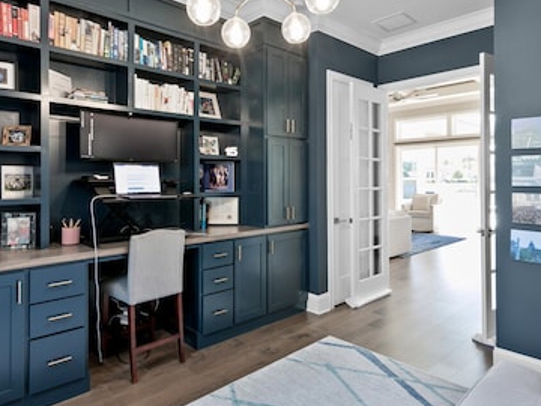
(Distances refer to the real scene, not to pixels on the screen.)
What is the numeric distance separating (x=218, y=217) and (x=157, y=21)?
1784 millimetres

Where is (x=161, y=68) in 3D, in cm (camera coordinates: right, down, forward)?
(-89, -109, 302)

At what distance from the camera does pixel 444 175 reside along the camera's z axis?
9785mm

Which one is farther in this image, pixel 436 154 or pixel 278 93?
pixel 436 154

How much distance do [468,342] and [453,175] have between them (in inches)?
286

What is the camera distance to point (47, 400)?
2291 millimetres

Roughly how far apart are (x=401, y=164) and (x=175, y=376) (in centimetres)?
917

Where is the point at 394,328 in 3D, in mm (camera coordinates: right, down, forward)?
(1081, 1086, 3504)

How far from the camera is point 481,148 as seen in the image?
305 centimetres

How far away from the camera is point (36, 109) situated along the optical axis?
8.27 feet

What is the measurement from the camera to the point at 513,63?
2.60 m

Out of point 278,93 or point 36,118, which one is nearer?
point 36,118

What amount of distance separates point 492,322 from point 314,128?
7.44 ft

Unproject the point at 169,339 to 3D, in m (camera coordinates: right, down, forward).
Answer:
(-0.73, 0.96, 2.80)

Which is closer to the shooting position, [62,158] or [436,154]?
[62,158]

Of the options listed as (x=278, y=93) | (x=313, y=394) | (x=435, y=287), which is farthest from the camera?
(x=435, y=287)

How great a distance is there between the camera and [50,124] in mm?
2714

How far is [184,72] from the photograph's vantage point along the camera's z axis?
318 centimetres

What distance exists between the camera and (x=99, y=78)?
9.74 feet

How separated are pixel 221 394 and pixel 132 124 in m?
1.98

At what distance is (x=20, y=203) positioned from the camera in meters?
2.40

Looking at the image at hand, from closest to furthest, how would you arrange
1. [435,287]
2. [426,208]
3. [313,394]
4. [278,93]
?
1. [313,394]
2. [278,93]
3. [435,287]
4. [426,208]

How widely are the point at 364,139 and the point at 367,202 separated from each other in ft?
2.29
